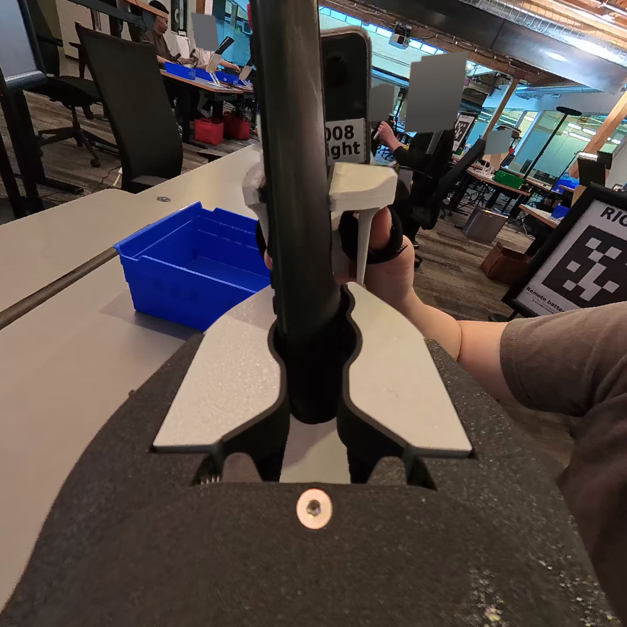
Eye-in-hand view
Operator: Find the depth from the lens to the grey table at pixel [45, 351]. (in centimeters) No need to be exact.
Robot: Maybe 33cm.
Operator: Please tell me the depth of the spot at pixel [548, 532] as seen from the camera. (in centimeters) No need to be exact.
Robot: It's 5cm away.
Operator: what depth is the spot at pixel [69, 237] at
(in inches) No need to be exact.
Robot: It's roughly 20in from the lens.
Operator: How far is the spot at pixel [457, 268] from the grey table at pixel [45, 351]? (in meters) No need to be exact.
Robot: Approximately 3.17m.
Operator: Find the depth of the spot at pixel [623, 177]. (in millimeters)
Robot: 4473mm from the camera.
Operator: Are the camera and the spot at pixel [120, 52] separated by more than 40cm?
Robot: Yes
